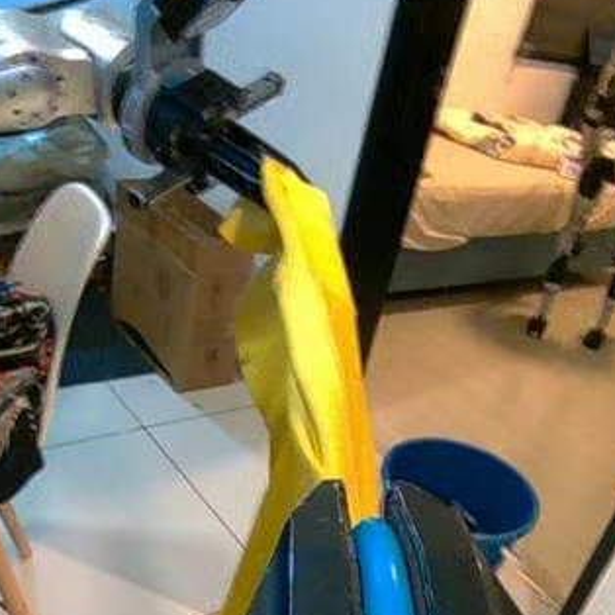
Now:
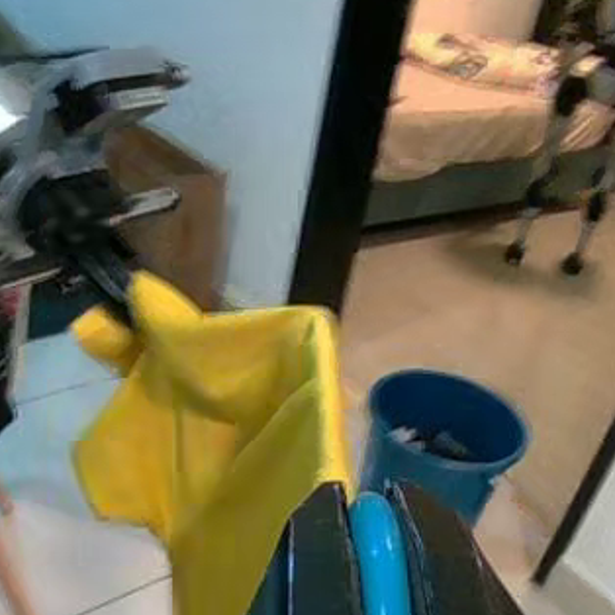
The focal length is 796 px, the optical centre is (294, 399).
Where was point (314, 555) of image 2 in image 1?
on the gripper
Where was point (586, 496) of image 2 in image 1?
[594, 572]
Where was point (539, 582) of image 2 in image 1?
out of view
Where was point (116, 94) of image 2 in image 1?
moved
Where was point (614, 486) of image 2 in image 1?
out of view
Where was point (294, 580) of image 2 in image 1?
on the gripper
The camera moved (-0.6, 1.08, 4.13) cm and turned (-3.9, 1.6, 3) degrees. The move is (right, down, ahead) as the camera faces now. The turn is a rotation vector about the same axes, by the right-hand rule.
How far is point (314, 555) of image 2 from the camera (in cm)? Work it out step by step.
Match in image 1: it moves with the camera, so can't triangulate
Estimated depth ≈ 8.3 cm
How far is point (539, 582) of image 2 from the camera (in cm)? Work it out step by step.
Match in image 1: out of view, so can't triangulate
Estimated depth ≈ 142.7 cm
